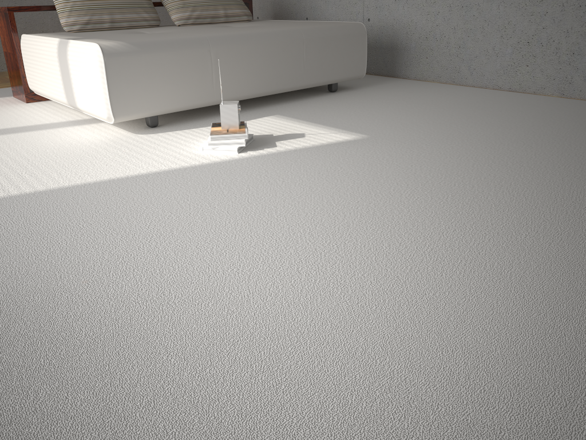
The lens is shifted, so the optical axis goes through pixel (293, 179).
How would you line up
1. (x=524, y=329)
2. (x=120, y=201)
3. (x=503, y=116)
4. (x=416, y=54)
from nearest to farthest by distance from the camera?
(x=524, y=329) < (x=120, y=201) < (x=503, y=116) < (x=416, y=54)

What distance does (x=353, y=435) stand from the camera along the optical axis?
89cm

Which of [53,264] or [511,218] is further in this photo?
[511,218]

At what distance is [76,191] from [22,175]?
41cm

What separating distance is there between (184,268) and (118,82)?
5.48 ft

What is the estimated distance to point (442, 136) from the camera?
2706 millimetres

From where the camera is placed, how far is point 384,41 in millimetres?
4648

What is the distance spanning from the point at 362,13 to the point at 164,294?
403cm

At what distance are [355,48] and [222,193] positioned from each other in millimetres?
2348

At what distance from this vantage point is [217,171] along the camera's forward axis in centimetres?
227

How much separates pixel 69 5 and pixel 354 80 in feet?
7.84

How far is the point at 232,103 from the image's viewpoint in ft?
8.42

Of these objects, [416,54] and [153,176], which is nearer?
[153,176]

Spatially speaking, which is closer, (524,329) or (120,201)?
(524,329)

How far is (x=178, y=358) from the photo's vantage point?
1093mm

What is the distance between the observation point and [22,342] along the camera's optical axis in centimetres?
116

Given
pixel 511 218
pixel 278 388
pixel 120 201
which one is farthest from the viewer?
pixel 120 201

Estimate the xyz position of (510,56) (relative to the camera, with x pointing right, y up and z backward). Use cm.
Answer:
(164, 92, -380)

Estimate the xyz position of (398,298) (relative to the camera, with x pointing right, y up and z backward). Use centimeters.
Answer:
(27, -30, -128)

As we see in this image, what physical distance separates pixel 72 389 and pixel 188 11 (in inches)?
146

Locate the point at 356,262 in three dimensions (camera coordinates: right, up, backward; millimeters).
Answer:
(183, -240, -1460)

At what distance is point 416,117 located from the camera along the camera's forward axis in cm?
315

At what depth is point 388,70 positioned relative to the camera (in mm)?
4699
